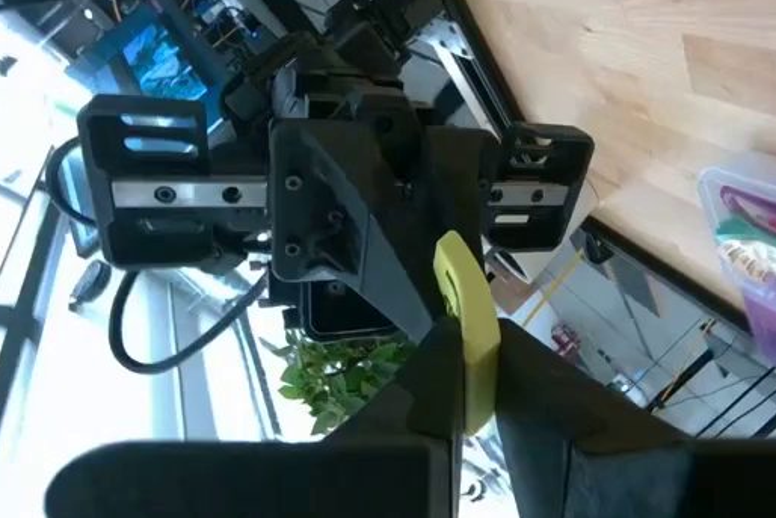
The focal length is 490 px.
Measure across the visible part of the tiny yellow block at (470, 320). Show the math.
Physical size ≈ 4.4 cm
Edges: (454, 231), (490, 421)
Size in the image = √((490 - 454)² + (421 - 231)²) = 193 px
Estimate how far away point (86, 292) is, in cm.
311.8
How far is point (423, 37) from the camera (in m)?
0.648
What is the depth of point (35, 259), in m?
2.989
